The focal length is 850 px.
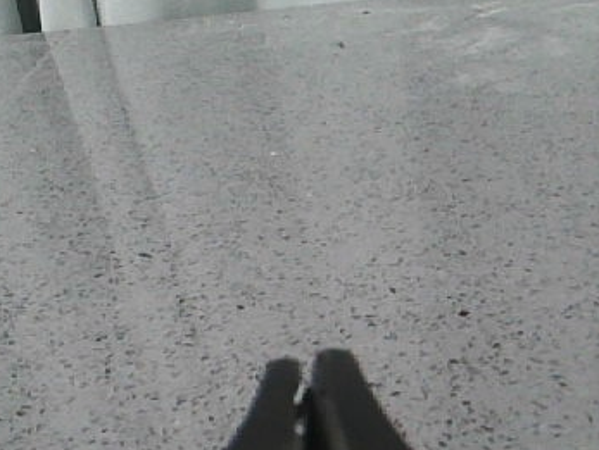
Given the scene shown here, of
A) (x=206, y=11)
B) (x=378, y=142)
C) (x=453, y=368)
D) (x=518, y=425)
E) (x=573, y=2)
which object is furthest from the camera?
(x=206, y=11)

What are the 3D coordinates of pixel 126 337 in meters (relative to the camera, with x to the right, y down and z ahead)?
(-0.057, 0.037, 0.282)

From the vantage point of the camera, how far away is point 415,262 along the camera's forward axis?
303 mm

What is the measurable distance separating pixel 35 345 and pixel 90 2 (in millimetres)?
426

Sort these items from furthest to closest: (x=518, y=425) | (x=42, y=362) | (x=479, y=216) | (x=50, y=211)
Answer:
(x=50, y=211) → (x=479, y=216) → (x=42, y=362) → (x=518, y=425)

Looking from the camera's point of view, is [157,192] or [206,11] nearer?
[157,192]

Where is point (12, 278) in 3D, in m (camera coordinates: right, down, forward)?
(-0.108, 0.020, 0.324)

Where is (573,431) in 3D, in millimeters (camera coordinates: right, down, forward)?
(71, 54, 224)

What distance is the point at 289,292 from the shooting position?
29.5 centimetres

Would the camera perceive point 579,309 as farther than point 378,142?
No

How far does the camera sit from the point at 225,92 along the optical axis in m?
0.489

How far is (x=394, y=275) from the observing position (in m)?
0.298

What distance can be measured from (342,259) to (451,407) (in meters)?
0.087

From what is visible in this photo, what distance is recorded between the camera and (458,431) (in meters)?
0.229

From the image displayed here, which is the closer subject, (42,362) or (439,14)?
(42,362)

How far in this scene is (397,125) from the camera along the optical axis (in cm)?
41.6

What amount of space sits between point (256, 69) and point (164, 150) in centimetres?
12.0

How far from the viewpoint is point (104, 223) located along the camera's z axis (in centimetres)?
35.7

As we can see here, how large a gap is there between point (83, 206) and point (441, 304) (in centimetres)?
17.3

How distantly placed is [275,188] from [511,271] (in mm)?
118

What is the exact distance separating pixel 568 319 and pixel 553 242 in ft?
0.154

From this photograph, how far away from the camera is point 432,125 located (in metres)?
0.412

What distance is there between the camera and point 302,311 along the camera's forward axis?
0.284 m
